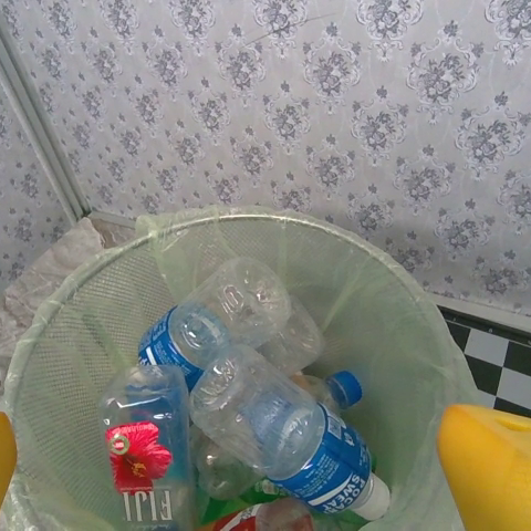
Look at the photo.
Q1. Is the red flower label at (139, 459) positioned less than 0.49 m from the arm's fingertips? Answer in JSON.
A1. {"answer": true}

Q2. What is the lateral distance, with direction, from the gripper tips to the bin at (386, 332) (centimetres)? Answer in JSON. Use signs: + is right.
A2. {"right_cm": 11}

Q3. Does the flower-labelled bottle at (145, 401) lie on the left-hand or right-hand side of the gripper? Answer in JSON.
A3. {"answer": "left"}

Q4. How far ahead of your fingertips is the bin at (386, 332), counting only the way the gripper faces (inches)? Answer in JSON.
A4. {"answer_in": 7}

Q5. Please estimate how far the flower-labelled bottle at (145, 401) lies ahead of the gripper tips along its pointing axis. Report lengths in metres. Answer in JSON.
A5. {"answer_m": 0.15}

